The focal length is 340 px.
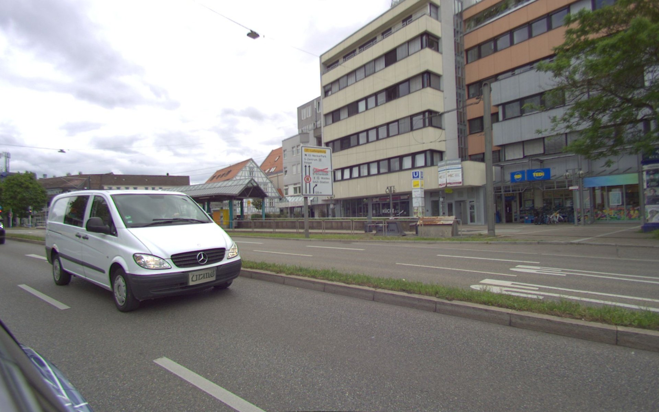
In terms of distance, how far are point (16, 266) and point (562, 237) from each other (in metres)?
21.4

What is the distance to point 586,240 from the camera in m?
14.7

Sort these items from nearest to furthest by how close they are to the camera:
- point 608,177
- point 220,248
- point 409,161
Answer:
point 220,248 < point 608,177 < point 409,161

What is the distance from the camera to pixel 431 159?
34293 millimetres

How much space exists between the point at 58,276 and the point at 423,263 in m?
8.71

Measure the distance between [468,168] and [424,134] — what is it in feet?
19.3

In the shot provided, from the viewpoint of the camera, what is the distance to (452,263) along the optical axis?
9559 millimetres

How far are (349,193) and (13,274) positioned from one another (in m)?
35.8

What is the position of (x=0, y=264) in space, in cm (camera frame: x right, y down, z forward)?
(-990, 177, 1045)

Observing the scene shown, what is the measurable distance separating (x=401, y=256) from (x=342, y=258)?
2296 millimetres

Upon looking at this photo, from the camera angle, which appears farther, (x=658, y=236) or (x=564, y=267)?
(x=658, y=236)

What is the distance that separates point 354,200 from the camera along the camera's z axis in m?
45.5

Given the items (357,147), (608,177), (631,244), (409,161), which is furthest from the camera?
(357,147)

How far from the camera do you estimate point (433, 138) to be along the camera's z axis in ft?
110

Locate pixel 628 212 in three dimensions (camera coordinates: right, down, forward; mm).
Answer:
(22121, 563, 24871)

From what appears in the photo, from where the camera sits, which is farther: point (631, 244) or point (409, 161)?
point (409, 161)

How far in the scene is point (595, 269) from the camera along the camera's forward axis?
8.77m

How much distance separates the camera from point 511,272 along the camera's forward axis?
817 centimetres

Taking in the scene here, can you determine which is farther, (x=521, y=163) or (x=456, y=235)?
(x=521, y=163)

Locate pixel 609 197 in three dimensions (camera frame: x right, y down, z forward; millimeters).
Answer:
(21482, -562, 25773)

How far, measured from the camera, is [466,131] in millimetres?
37479

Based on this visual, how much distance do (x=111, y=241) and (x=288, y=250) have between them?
865 centimetres

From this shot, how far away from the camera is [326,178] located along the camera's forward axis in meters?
21.0
